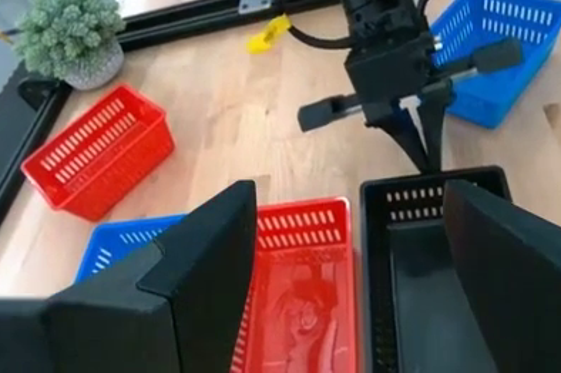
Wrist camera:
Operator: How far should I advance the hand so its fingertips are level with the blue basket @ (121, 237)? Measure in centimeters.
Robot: The blue basket @ (121, 237): 27.4 centimeters.
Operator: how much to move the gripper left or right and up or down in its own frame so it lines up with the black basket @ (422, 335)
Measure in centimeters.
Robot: Go 7.3 centimeters right and 21.1 centimeters down.
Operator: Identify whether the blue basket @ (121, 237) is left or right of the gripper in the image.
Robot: The blue basket @ (121, 237)? left.
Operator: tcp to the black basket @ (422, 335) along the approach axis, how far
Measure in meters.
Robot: 0.170 meters more.
